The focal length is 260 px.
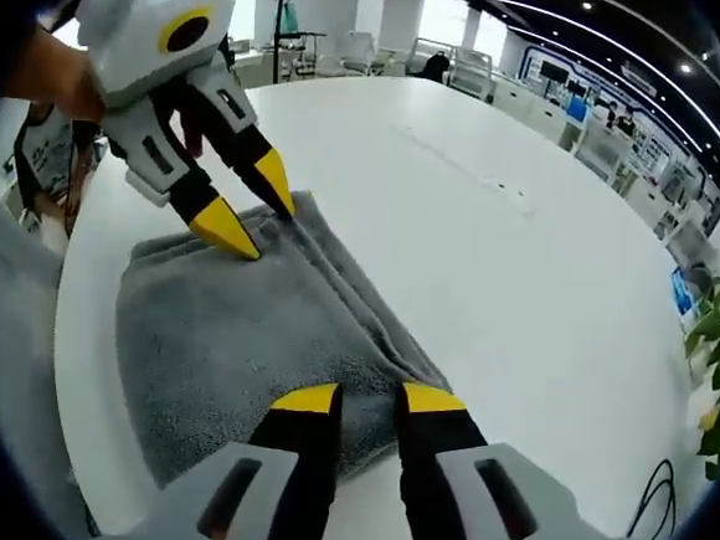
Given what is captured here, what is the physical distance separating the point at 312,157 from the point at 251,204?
118 millimetres

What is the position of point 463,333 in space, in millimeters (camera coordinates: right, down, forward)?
(78, 48, 183)

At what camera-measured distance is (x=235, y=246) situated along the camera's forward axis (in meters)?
0.148

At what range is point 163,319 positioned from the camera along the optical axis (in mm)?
136

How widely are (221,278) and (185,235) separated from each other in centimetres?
6.5

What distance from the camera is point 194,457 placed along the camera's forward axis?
91 millimetres

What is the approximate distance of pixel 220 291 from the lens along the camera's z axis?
15.2 cm

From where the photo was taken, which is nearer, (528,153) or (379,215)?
(379,215)

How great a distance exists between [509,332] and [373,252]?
0.134 m

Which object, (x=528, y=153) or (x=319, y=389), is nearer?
(x=319, y=389)

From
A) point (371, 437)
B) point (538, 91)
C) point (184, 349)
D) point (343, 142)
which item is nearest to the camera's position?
point (371, 437)

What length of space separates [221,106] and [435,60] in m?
2.812

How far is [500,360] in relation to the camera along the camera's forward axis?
17.0 cm

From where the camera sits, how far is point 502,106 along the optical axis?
1932 mm

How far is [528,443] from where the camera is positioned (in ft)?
0.420

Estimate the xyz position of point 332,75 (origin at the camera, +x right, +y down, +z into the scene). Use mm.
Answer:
(-311, -2152, 2314)

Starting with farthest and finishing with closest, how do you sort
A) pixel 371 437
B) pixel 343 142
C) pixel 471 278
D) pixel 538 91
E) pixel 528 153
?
pixel 538 91 > pixel 528 153 > pixel 343 142 > pixel 471 278 > pixel 371 437

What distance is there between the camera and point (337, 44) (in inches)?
99.10

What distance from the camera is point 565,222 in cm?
30.7

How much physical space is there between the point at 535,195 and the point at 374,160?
0.861 feet

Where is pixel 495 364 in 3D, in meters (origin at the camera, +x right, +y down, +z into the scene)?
(0.101, 0.070, 0.168)

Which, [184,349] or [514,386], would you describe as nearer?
[184,349]

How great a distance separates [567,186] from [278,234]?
0.557 metres
